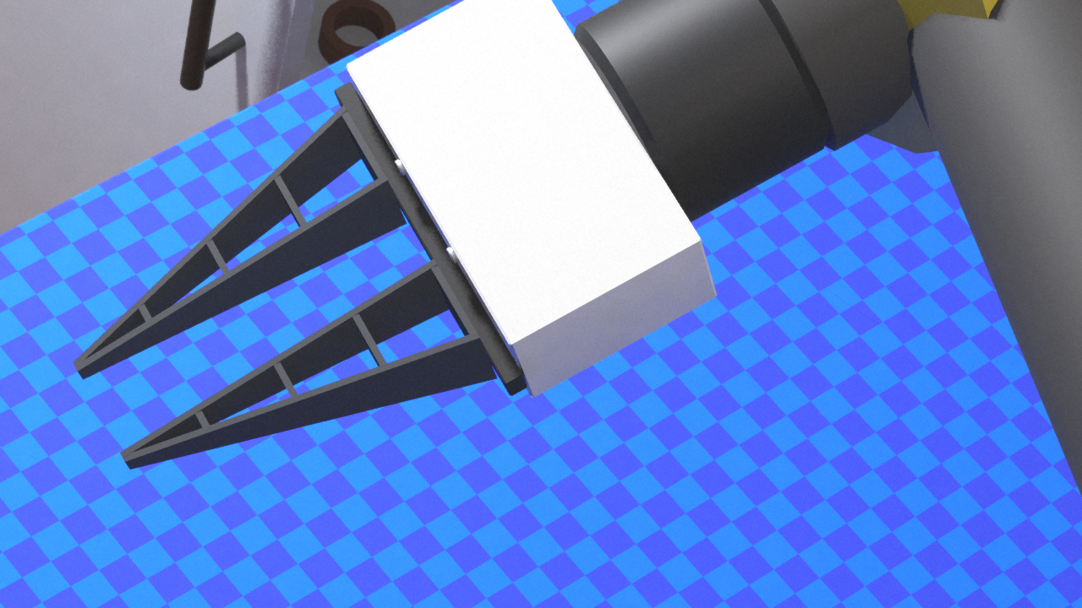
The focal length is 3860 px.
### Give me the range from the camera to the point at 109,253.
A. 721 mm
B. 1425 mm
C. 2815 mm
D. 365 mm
B. 1425 mm

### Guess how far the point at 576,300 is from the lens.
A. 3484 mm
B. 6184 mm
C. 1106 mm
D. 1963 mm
C. 1106 mm

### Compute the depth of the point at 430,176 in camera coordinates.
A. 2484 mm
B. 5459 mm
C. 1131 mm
C. 1131 mm

